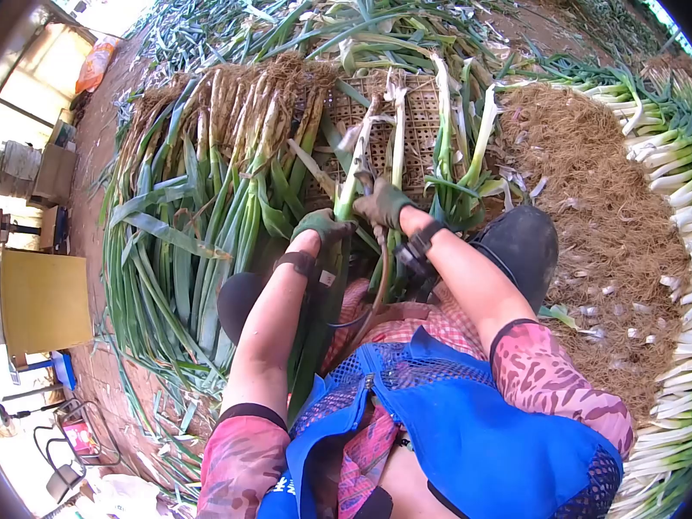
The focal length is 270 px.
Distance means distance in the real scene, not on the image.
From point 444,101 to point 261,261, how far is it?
655 millimetres

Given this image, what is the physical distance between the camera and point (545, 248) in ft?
1.16

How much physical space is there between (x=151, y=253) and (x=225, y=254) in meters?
0.26

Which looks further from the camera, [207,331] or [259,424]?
[207,331]

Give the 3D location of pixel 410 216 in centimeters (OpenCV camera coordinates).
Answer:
(10.3, -6.8, 41.3)

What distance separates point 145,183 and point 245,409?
65.1 cm

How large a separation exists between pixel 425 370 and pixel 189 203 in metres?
0.66

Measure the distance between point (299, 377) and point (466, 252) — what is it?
1.095 feet

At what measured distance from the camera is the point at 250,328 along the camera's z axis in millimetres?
320

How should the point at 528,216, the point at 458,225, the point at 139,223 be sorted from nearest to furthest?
1. the point at 528,216
2. the point at 139,223
3. the point at 458,225

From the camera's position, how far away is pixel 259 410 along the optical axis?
0.761ft

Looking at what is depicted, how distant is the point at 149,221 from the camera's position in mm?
522

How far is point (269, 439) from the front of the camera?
19.8 cm

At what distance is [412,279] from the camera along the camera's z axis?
0.73 m

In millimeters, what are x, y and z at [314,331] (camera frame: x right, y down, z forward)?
(-54, 124, 444)

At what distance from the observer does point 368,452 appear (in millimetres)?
174

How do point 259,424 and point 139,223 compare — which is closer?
point 259,424

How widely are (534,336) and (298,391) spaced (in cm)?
36.4

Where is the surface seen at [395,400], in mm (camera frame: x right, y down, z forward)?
(43, 124, 209)

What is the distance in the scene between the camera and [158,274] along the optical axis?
1.943ft

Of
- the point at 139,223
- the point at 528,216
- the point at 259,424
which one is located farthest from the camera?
the point at 139,223

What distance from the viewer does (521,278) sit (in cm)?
36.6
